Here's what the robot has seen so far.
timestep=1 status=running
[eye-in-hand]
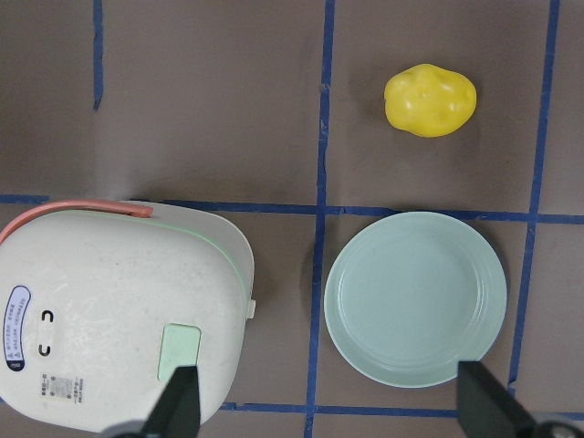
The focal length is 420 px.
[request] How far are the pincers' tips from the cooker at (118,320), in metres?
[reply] 0.191
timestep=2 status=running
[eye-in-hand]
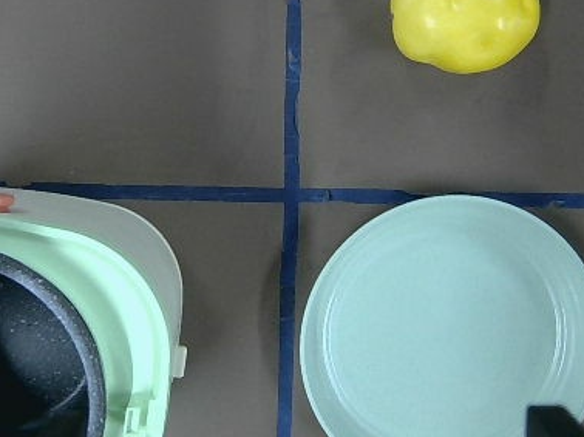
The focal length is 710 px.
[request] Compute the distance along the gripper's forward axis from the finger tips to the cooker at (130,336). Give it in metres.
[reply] 0.148
